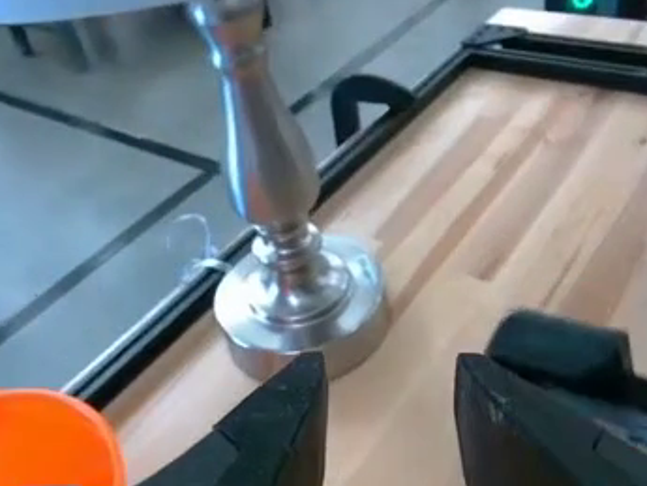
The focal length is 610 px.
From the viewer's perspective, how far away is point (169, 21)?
3.887 m

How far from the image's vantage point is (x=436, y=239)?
52.3 centimetres

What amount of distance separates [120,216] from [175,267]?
438 millimetres

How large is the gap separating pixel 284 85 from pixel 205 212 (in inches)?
37.58

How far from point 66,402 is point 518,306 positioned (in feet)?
1.026

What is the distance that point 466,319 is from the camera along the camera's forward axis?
0.447 meters

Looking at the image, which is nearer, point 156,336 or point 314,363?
point 314,363

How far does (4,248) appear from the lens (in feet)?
7.422

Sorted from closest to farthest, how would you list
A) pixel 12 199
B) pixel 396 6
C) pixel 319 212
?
1. pixel 319 212
2. pixel 12 199
3. pixel 396 6

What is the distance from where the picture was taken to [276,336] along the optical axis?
419 mm

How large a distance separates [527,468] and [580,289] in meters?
0.414

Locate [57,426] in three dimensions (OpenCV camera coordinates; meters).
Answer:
(-0.137, 0.095, 0.310)

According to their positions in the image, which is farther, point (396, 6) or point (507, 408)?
point (396, 6)

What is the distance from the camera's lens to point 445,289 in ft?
1.553

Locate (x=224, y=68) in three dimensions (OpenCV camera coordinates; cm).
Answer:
(-5.3, -9.3, 33.5)

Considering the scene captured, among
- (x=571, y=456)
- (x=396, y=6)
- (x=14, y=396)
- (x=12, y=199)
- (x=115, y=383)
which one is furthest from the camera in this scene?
(x=396, y=6)

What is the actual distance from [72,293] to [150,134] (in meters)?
1.039

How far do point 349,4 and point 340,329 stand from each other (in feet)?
11.430

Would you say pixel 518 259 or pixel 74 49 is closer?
pixel 518 259

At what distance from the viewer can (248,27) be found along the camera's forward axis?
12.72 inches

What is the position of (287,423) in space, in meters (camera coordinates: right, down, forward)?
(-0.004, 0.022, 0.075)

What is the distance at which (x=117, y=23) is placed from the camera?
4.005 m

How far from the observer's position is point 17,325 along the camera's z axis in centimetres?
191.4
